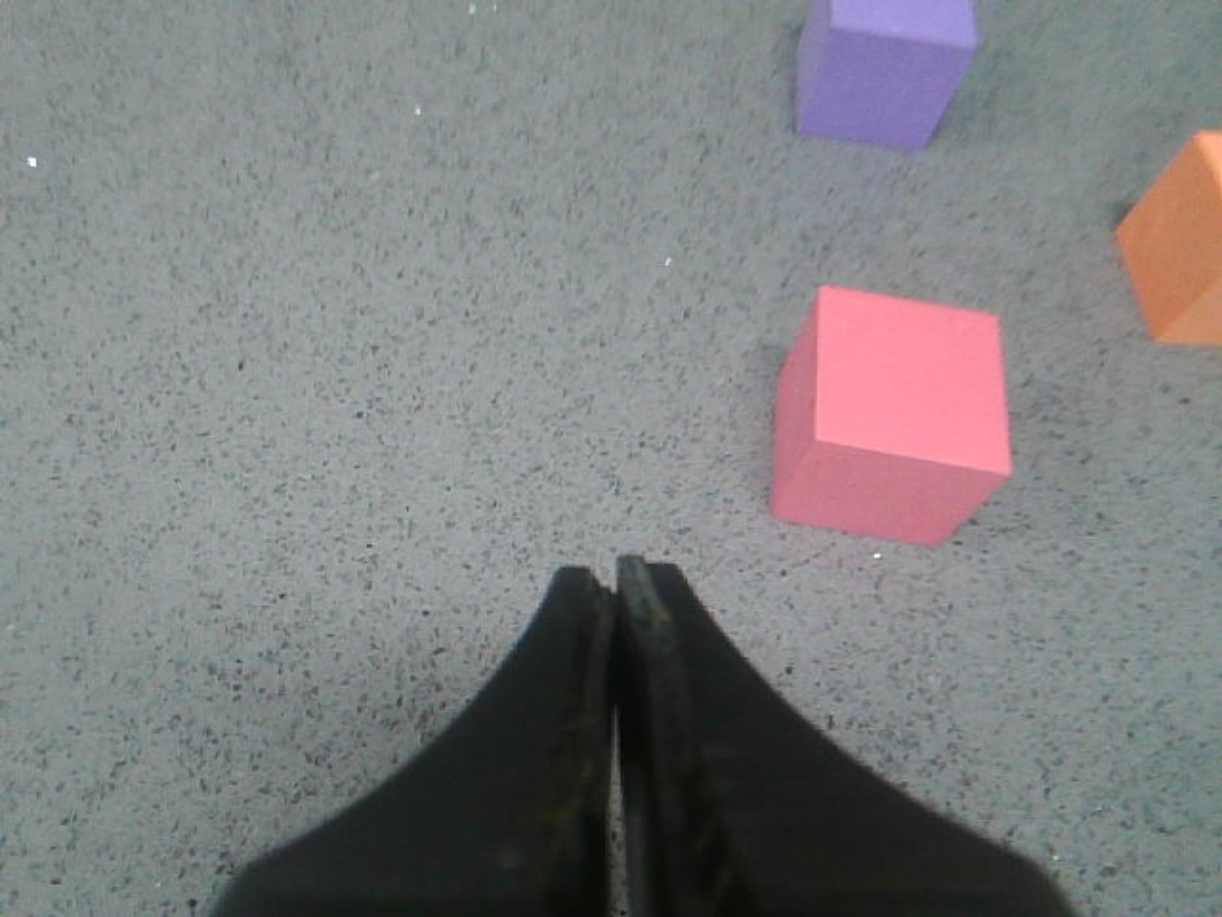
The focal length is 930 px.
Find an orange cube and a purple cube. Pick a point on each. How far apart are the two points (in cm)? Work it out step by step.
Orange cube: at (1180, 239), depth ~ 37.9 cm
Purple cube: at (886, 67), depth ~ 40.2 cm
Difference in the image plane ~ 13.6 cm
Depth difference = 40.2 - 37.9 = 2.3 cm
Distance = sqrt(difference in the image plane**2 + depth difference**2) = sqrt(13.6**2 + 2.3**2) = 13.8 cm
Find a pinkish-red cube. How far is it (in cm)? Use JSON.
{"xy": [894, 409], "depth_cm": 29.2}
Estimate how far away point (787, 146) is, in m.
0.435
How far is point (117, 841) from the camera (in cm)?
26.7
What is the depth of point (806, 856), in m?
0.060
